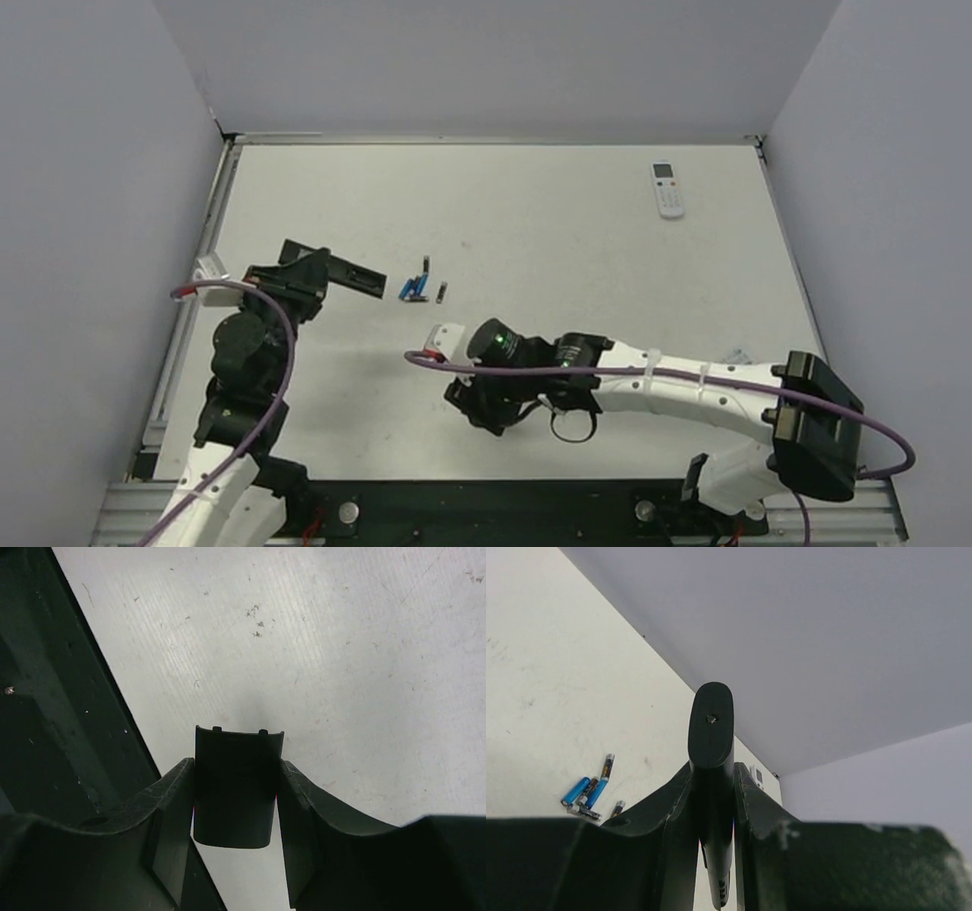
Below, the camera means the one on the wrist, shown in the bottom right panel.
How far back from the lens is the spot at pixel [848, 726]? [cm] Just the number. 87.0
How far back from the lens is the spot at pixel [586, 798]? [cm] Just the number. 35.6
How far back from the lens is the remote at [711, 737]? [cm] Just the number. 9.2
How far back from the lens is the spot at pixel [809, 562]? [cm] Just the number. 51.2
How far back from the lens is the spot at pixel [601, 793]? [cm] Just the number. 38.8
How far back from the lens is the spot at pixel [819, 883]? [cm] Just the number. 3.0
